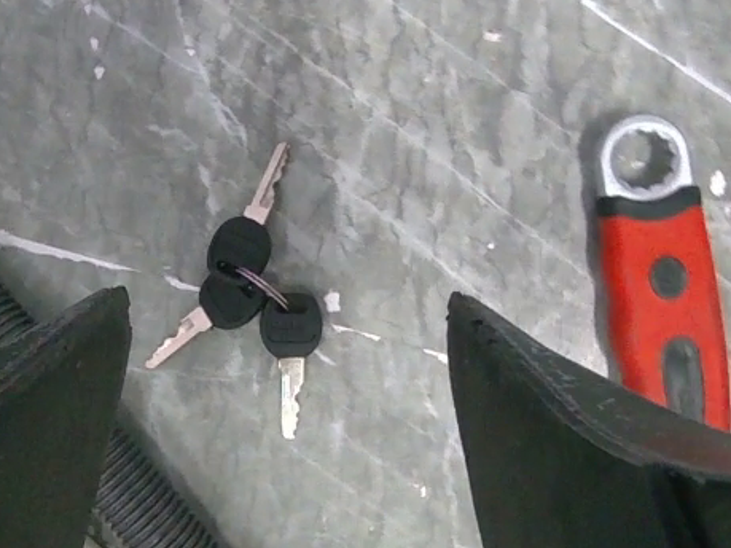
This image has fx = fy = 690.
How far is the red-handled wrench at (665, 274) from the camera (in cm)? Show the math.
Real size ≈ 3.5 cm
Endpoints: (605, 283), (714, 268)
Size in pixels = √((714 - 605)² + (283 - 268)²) = 110 px
Depth = focal length × real size / size in pixels = 690 × 3.5 / 110 = 22.0 cm
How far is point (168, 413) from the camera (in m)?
0.258
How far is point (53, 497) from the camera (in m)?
0.106
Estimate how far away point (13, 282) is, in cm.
26.2
